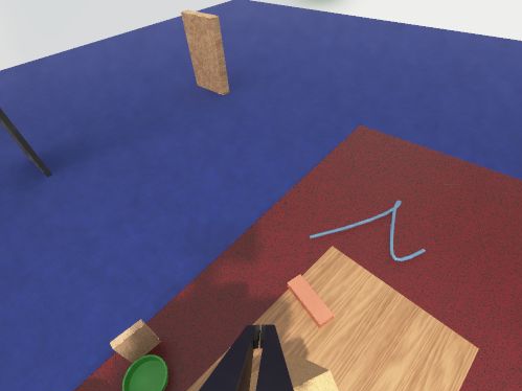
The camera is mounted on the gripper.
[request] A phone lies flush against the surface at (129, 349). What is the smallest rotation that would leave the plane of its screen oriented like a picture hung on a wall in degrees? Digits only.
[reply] 0
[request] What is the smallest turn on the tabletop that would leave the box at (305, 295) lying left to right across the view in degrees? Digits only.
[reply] 58
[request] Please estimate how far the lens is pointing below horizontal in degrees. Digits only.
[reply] 45
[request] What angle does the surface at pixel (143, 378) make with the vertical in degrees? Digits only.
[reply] 90
